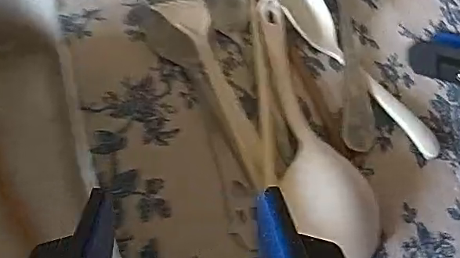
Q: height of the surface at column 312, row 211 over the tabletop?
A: 2.1 centimetres.
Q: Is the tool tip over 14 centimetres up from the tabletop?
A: No.
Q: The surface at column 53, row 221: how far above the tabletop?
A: 0.0 centimetres.
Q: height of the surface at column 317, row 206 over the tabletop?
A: 2.2 centimetres.
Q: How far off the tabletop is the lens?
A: 20.4 centimetres.
